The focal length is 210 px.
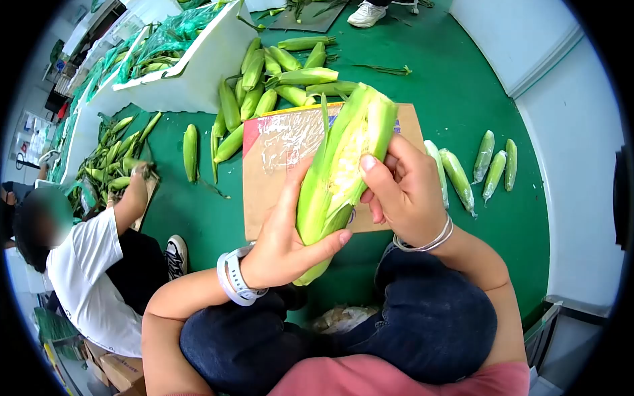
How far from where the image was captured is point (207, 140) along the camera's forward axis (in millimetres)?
703

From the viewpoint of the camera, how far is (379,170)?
15.2cm

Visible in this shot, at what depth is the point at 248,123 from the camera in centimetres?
47.3

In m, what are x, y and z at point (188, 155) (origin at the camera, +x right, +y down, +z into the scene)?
(-0.480, -0.158, 0.650)

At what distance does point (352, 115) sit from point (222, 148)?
0.61 metres

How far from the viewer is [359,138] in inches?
6.31

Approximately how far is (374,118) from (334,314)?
0.54m

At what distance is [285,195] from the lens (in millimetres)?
191

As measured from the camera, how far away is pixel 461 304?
0.15 meters

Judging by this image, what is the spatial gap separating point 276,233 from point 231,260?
0.227ft

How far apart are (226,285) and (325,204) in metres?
0.14

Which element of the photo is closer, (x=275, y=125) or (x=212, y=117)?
(x=275, y=125)

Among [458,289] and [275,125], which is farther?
[275,125]

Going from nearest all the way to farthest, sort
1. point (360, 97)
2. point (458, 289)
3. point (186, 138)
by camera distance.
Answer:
point (360, 97) → point (458, 289) → point (186, 138)

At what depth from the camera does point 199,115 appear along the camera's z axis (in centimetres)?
72.4

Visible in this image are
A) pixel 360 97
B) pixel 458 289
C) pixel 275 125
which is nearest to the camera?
pixel 360 97

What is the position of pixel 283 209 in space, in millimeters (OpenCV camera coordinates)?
(-31, 11, 189)

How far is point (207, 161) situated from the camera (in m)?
0.69

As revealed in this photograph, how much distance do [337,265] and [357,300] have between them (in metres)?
0.14

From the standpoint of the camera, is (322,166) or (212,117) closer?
(322,166)

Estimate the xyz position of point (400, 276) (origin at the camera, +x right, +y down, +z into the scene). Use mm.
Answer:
(193, 181, 425)

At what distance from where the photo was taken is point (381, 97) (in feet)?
0.48

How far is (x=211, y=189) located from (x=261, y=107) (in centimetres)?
34.0
